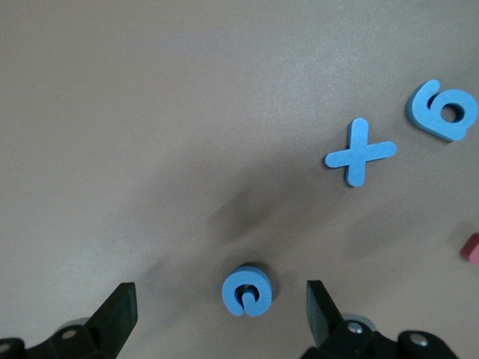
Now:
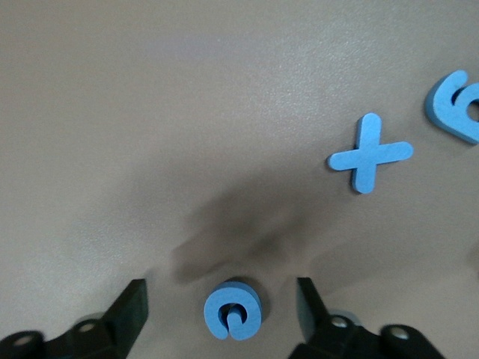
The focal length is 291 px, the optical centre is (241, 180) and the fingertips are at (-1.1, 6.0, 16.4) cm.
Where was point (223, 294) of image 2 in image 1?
[238, 277]
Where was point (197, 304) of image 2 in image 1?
[217, 285]
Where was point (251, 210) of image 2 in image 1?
[259, 204]
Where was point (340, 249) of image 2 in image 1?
[337, 235]
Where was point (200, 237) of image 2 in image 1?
[218, 228]
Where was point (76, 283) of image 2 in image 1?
[111, 272]
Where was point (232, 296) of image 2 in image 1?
[246, 278]
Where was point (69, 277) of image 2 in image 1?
[105, 267]
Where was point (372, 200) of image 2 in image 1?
[363, 192]
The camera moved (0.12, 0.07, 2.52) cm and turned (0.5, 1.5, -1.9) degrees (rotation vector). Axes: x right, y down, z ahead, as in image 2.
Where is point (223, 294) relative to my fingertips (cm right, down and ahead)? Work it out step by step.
Same point in image 1: (238, 277)
Lens distortion: small, but there's too little parallax to triangulate reliably
Estimated depth: about 15.3 cm
Right of the camera = (x - centre x) * depth / focal length = (223 - 241) * 15.3 / 291 = -0.9 cm
Down from the camera = (y - centre y) * depth / focal length = (294 - 180) * 15.3 / 291 = 6.0 cm
Offset = (right, down, depth) - fingertips = (-0.9, 6.0, 15.3) - (-1.1, 6.0, 16.4) = (0.2, 0.0, -1.1) cm
If I closed now, would that point be between the fingertips? yes
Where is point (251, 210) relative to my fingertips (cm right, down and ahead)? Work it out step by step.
Same point in image 1: (259, 204)
Lens distortion: small
Corrected for the turn = (259, 204) rotated by (-0.5, -1.5, 1.9) degrees = (251, 207)
Parallax in y = 207 - 210 = -3 px, too small to triangulate
Estimated depth: about 15.2 cm
Right of the camera = (x - centre x) * depth / focal length = (251 - 241) * 15.2 / 291 = 0.5 cm
Down from the camera = (y - centre y) * depth / focal length = (210 - 180) * 15.2 / 291 = 1.6 cm
Offset = (right, down, depth) - fingertips = (0.5, 1.6, 15.2) - (-1.1, 6.0, 16.4) = (1.6, -4.4, -1.2) cm
If I closed now, would that point be between the fingertips? no
